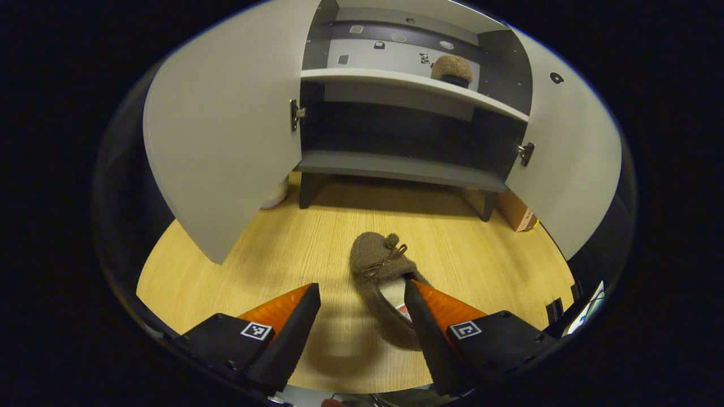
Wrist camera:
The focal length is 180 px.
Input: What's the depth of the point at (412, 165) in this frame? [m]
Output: Somewhere near 0.356 meters.
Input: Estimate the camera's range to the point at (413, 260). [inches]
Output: Estimated at 12.6 inches.
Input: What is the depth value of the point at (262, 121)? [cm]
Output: Depth: 16.9 centimeters.
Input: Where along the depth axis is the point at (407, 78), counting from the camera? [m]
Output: The depth is 0.206 meters.
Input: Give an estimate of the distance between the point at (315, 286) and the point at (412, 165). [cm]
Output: I get 31.3 centimeters.
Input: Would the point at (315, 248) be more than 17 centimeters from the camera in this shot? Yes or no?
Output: yes
